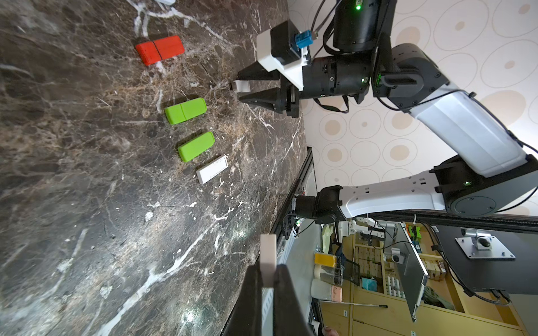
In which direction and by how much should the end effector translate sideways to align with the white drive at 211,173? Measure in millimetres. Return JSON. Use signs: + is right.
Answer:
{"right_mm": -76}
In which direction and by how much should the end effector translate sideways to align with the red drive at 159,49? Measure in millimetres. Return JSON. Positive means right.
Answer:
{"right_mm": -110}
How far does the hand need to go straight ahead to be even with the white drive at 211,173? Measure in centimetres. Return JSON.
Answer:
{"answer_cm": 16.7}
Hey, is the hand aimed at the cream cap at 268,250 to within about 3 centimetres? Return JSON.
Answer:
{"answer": true}
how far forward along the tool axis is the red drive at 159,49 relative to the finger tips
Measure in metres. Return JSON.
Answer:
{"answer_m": 0.163}
